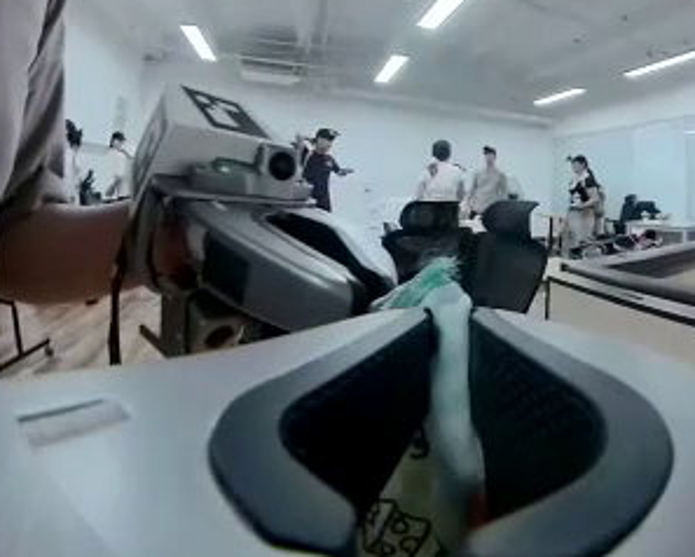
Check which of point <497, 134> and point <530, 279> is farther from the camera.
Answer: Point <497, 134>
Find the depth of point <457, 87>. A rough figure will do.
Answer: About 5.2 meters
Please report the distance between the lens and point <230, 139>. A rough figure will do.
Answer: About 0.2 meters
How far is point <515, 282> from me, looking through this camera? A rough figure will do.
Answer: About 1.4 meters
